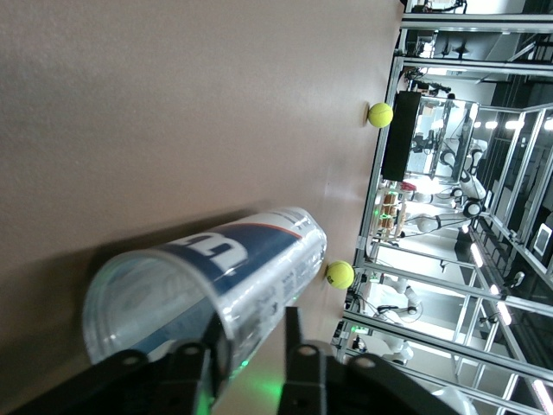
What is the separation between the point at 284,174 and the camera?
1.249 ft

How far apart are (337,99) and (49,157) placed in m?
0.495

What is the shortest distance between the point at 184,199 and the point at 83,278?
7.7 cm

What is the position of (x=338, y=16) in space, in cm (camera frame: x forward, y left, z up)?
(45.6, -8.1, 26.7)

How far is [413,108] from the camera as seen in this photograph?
5.827ft

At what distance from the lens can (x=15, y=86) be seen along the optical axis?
110 millimetres

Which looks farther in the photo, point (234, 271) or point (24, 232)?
point (234, 271)

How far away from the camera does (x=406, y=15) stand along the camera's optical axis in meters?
1.156

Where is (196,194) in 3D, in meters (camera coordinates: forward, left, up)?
(0.222, 0.055, 0.011)

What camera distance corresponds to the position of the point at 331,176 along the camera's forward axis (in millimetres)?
631

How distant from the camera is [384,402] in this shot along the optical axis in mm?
94

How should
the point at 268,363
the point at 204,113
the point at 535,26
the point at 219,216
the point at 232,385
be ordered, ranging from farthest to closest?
1. the point at 535,26
2. the point at 268,363
3. the point at 232,385
4. the point at 219,216
5. the point at 204,113

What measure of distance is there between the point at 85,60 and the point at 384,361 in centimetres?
15.8

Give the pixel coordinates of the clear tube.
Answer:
(232, 268)

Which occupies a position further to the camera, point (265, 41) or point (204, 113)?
point (265, 41)

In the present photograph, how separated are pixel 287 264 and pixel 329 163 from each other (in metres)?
0.425

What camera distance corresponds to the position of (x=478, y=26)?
107.9 cm

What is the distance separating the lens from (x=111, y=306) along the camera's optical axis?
0.511ft
